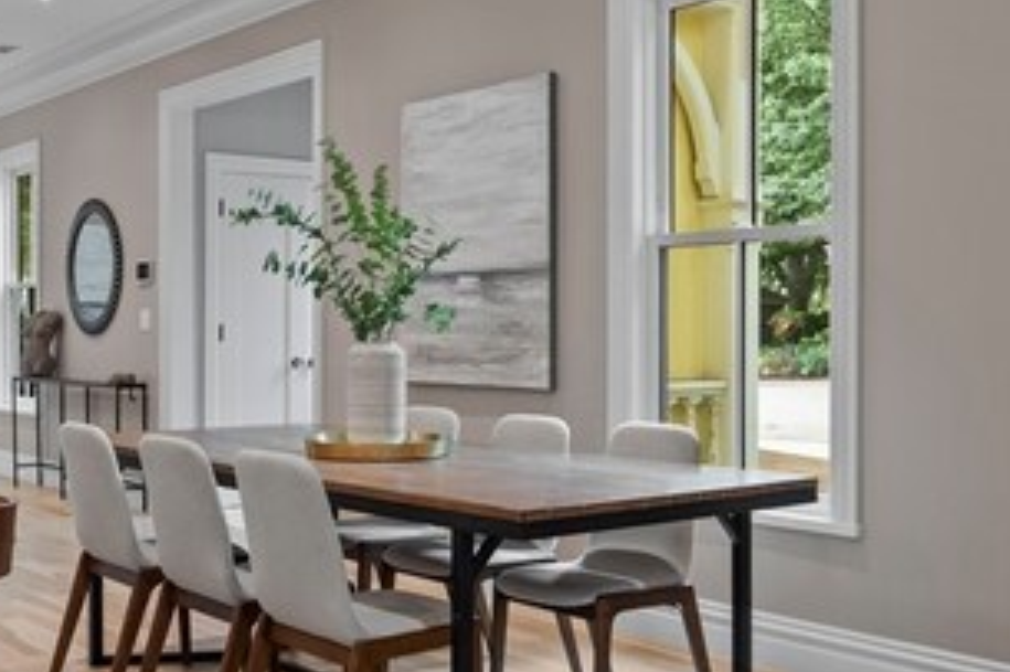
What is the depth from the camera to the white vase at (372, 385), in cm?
362.1
